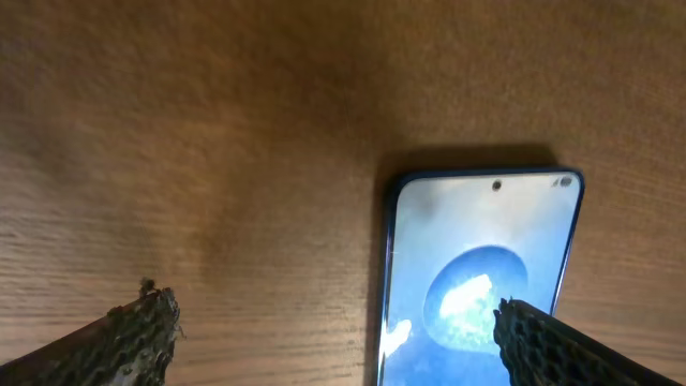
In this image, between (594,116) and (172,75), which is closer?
(172,75)

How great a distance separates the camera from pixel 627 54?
0.128 m

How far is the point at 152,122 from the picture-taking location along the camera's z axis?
96 mm

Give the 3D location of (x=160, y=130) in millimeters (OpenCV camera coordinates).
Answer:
(-52, -18, 97)

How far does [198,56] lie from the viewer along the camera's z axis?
0.309 ft

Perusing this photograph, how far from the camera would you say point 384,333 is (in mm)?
131

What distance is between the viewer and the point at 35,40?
0.277 feet

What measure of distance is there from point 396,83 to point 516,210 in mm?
64

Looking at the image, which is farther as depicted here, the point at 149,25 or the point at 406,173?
the point at 406,173

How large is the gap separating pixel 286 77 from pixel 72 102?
0.056 m

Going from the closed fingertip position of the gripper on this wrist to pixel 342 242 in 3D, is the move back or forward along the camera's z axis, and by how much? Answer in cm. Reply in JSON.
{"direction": "forward", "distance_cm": 2.6}

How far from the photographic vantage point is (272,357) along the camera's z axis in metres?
0.128

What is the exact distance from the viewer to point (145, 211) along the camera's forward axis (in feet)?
0.335

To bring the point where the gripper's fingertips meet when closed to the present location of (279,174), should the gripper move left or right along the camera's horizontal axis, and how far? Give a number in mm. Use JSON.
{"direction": "left", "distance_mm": 19}

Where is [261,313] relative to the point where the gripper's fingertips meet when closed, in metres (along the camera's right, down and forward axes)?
(-0.028, 0.008, 0.026)

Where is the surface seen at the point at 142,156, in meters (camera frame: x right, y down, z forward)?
(-0.057, -0.011, 0.098)

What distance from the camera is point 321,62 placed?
10.2cm

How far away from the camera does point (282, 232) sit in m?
0.115

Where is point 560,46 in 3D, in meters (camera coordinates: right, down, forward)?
(0.075, -0.052, 0.121)

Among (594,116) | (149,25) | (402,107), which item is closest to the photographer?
(149,25)

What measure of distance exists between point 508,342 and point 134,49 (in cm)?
12.5

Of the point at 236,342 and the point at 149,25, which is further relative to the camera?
the point at 236,342

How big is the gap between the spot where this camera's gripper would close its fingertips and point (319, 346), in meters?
0.044

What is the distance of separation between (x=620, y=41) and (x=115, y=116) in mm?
170

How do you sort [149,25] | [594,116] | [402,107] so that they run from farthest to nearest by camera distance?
[594,116]
[402,107]
[149,25]

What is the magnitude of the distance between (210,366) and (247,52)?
106mm

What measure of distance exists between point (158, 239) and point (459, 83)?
108mm
